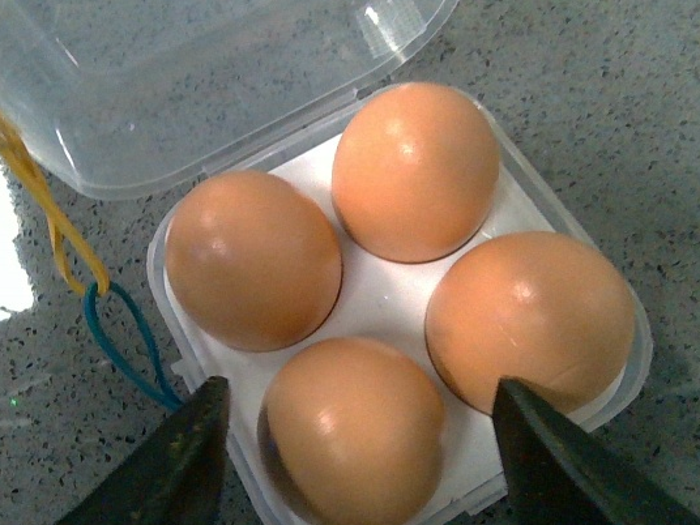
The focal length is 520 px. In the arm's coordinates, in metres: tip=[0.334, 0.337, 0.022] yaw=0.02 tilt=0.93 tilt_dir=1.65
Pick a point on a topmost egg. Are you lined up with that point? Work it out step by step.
Topmost egg: pixel (417, 159)
Spot straight below the gripper: (352, 395)
Gap right in the image ≈ 0.016 m
Gap up in the image ≈ 0.051 m
Image right, in the arm's axes = (cos(yaw), sin(yaw)) = (cos(0.02), sin(0.02)) = (1.000, 0.020)
Image up, in the arm's axes = (-sin(yaw), cos(yaw)) = (-0.020, 1.000)
Move = gap right * image right + gap up * image up = 0.016 * (1.000, 0.020) + 0.051 * (-0.020, 1.000) = (0.015, 0.051) m
Goal = tip + move = (0.334, 0.337) + (0.015, 0.051) = (0.349, 0.388) m
Distance to move = sqrt(0.015^2 + 0.051^2) = 0.053 m
Lined up (within 0.02 m)? 0.053 >= 0.02, so no
